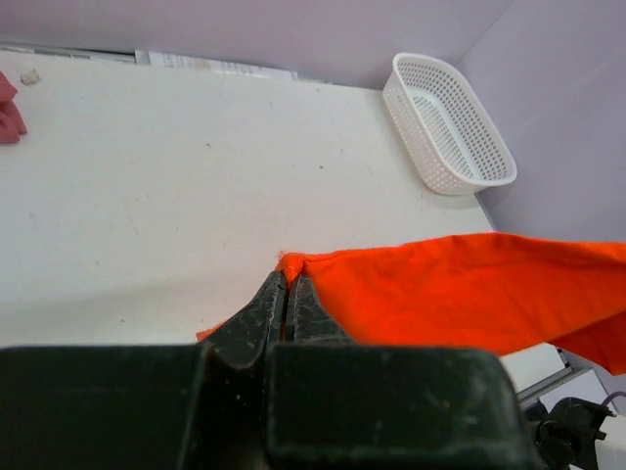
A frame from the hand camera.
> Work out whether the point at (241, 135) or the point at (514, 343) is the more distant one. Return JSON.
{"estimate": "point at (241, 135)"}
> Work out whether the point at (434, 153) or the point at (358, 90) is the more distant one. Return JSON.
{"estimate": "point at (358, 90)"}
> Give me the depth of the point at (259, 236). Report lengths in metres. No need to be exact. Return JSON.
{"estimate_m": 0.60}
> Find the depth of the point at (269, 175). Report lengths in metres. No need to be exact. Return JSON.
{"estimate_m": 0.66}
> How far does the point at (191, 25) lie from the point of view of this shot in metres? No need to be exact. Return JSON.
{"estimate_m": 0.66}
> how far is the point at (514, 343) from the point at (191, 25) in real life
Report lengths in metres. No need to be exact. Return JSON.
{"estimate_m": 0.69}
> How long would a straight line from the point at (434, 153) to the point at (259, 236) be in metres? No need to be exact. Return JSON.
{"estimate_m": 0.39}
